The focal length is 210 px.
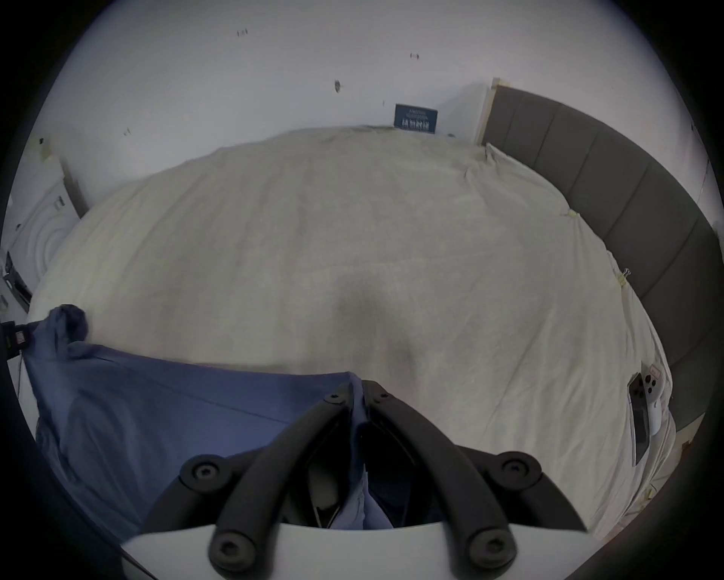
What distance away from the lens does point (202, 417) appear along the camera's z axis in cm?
12.7

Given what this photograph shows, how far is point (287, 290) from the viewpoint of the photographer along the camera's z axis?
0.204 m

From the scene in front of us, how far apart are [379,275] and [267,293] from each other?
0.115m

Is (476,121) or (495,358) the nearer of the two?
(495,358)

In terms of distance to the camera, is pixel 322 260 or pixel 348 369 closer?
pixel 348 369

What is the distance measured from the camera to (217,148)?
2.017ft

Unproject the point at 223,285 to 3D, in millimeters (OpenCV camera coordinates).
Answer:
(-152, -6, 202)

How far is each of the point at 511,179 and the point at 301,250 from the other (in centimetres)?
55.3

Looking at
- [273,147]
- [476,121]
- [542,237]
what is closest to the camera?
[542,237]

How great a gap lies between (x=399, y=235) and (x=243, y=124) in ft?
2.699

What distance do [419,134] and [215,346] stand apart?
32.69 inches

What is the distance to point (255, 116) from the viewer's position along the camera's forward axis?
1.853 ft

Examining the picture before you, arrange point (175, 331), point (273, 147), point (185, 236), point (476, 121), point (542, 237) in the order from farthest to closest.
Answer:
point (476, 121), point (273, 147), point (542, 237), point (185, 236), point (175, 331)

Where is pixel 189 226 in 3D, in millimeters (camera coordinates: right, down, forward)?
(-278, -103, 262)

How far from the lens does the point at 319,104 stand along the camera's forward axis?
1.915 ft

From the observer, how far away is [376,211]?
0.285 metres

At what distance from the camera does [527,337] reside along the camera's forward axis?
0.602ft

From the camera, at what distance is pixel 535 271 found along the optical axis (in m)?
0.236

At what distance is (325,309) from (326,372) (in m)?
0.059

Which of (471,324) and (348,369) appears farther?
(471,324)

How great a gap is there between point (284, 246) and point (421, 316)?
17.1 cm

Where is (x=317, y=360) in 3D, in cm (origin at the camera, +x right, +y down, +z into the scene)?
(-3.7, 5.7, 16.8)

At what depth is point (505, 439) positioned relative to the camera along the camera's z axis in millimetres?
130
